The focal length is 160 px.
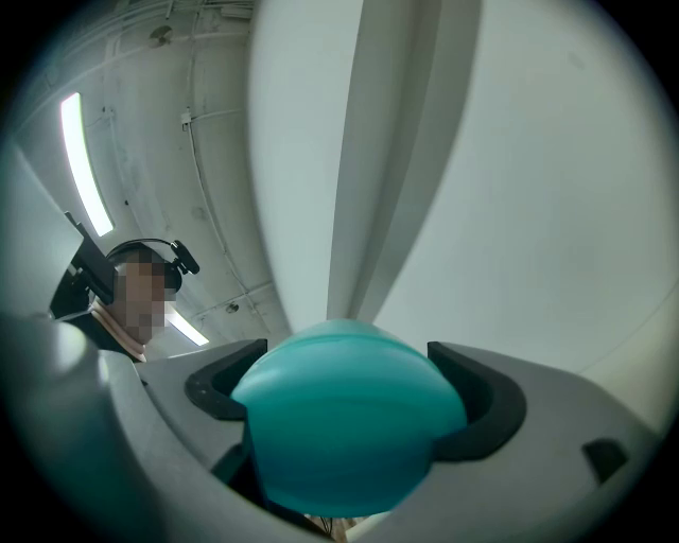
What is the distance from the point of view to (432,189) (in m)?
0.328

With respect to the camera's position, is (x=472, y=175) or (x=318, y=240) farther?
(x=318, y=240)

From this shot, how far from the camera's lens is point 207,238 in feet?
5.450

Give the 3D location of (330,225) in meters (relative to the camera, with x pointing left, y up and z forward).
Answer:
(0.039, 0.112, 0.422)

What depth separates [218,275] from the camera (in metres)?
2.041

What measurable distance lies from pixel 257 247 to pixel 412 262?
6.988ft

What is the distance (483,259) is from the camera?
0.285m

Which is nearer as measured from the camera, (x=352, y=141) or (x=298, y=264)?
(x=352, y=141)

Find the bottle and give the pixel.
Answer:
(346,420)

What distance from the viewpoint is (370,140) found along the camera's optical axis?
0.312m

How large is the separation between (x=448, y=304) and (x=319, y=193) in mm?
468

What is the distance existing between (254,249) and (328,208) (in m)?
2.016

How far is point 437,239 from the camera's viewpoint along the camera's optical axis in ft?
1.193

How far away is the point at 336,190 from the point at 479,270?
37.3cm

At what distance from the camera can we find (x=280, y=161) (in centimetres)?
57.4

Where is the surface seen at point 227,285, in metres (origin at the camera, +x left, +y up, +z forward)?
(1.901, -0.304, 2.246)

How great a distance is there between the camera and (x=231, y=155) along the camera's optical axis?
119.4 cm

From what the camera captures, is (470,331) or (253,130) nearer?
(470,331)
